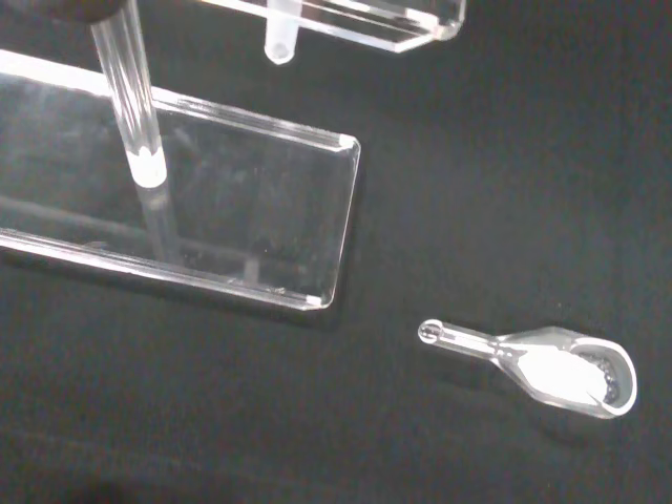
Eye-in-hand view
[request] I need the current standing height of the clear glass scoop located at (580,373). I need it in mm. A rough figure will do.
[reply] 17mm
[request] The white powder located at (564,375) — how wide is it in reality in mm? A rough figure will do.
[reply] 22mm
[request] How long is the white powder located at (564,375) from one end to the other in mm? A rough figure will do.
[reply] 44mm
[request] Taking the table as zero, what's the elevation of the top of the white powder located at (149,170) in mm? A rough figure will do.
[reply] 37mm
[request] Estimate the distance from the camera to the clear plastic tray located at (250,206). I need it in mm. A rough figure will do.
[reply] 324mm
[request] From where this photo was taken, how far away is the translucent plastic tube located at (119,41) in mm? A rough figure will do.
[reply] 216mm
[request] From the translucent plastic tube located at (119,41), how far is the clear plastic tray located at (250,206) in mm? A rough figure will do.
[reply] 121mm
